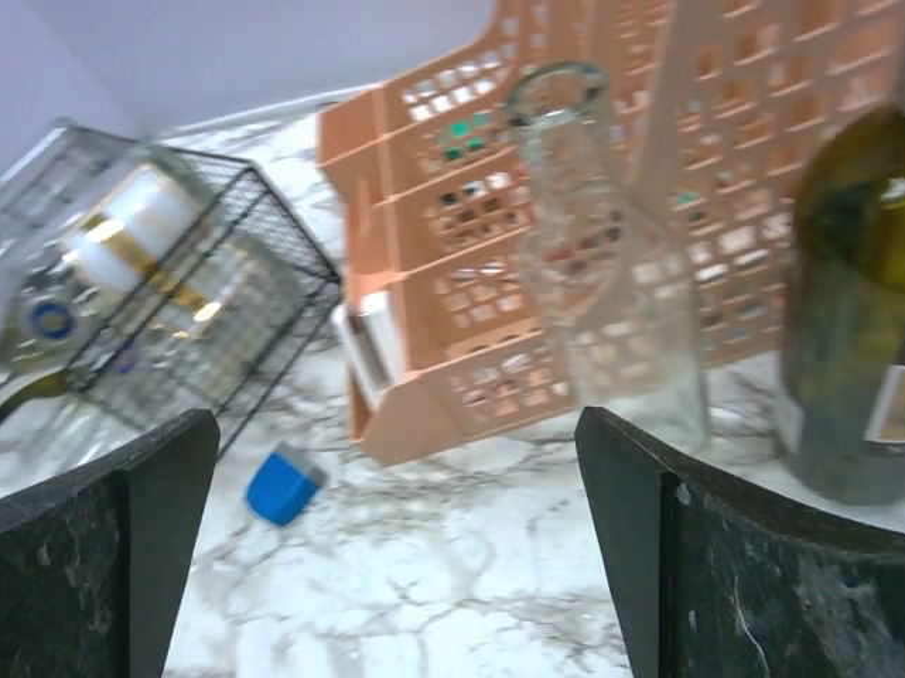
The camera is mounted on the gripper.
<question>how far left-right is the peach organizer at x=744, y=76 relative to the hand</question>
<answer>right 12.6 centimeters</answer>
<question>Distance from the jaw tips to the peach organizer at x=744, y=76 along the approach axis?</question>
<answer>around 13.9 centimeters</answer>
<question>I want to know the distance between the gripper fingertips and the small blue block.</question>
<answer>around 30.4 centimeters</answer>
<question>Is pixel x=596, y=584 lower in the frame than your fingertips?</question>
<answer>yes</answer>
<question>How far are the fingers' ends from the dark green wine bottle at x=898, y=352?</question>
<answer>around 17.5 centimeters</answer>
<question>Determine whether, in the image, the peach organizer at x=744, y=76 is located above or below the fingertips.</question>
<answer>above</answer>
